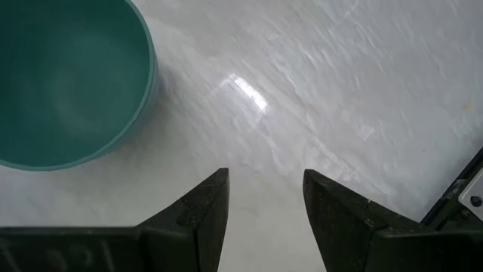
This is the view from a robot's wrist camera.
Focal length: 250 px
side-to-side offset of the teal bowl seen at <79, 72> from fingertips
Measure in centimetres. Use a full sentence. I need to move sideways to line up with the teal bowl seen at <79, 72>, and the move is 17.9 cm left.
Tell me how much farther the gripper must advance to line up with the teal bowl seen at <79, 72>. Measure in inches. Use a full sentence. The remaining forward travel before the fingers are even with the teal bowl seen at <79, 72> is 6.3 in.
